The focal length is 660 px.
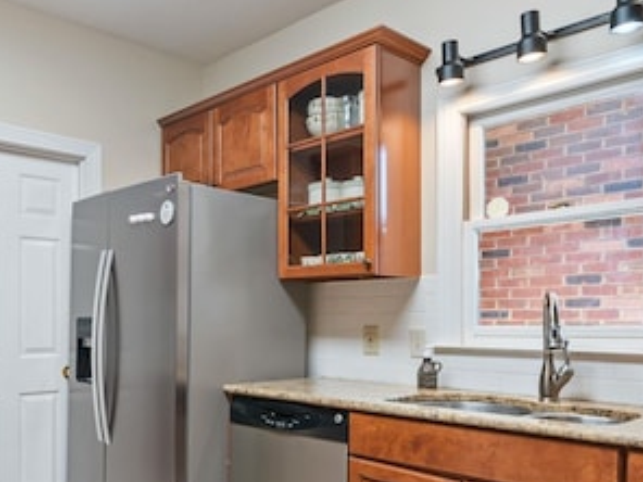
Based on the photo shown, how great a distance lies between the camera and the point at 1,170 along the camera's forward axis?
2999 millimetres

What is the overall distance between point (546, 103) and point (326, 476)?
160 cm

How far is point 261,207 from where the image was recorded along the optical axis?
2.89m

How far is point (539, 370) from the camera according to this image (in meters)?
2.54

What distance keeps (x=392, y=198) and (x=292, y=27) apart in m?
1.30

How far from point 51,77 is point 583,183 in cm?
244

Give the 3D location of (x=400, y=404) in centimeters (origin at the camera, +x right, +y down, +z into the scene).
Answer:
(24, 53, 214)

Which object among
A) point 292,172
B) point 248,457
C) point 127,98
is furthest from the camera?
point 127,98

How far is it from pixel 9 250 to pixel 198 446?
138 centimetres

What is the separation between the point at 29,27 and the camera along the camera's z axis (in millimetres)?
3151

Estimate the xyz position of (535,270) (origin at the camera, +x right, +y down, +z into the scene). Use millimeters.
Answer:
(805, 130, 2759)

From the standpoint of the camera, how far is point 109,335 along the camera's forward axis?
107 inches

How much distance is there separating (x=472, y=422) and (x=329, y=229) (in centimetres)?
114

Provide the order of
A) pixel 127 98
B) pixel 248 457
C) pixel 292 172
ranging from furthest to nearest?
pixel 127 98, pixel 292 172, pixel 248 457

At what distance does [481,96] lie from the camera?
2.81m

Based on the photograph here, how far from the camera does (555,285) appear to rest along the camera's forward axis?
8.94ft

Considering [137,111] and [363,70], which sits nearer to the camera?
[363,70]

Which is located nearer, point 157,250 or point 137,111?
point 157,250

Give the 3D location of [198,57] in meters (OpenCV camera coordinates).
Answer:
(-0.73, -1.06, 3.90)

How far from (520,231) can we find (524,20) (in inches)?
29.9

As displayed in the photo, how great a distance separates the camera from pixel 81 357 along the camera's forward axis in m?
2.87

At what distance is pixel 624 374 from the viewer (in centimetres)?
237

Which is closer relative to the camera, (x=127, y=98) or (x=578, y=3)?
(x=578, y=3)
